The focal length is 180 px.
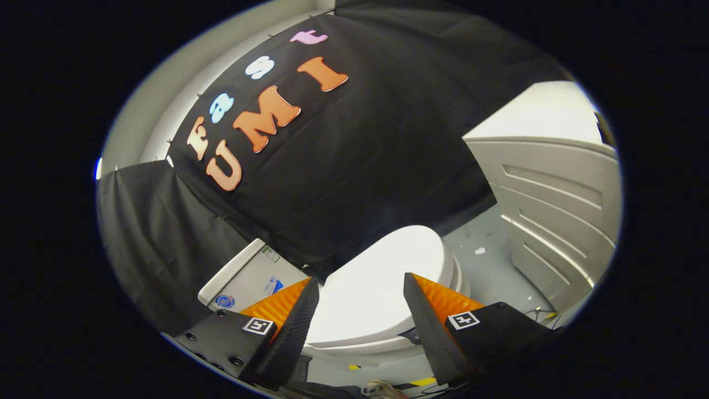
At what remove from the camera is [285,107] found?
0.86 meters

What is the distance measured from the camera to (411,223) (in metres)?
1.13

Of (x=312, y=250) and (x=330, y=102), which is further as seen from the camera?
(x=312, y=250)

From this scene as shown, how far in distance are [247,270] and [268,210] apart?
0.80m

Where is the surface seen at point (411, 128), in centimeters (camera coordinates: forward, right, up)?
(88.1, 28.6, 49.6)

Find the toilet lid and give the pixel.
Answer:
(381, 282)

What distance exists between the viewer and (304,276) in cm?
63.5

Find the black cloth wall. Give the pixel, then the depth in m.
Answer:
(343, 183), 1.049 m

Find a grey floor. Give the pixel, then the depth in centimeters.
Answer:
(487, 260), 67.2 centimeters

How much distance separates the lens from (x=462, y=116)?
800 mm

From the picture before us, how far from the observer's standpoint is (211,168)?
105.7 centimetres

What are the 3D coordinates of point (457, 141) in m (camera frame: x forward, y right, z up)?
(0.876, 0.567, 0.438)

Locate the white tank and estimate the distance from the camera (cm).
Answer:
[246, 276], 43.7 cm

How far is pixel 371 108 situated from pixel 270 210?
100.5 cm

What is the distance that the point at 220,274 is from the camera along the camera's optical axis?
36.7cm

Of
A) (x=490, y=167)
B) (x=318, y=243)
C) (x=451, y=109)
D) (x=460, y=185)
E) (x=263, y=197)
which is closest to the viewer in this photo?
(x=490, y=167)

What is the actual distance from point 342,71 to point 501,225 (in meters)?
1.34

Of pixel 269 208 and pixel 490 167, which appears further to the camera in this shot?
pixel 269 208

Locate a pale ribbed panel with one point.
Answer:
[554,205]

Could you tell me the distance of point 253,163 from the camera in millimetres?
1025

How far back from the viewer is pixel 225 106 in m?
0.84

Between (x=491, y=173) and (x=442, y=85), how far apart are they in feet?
2.70
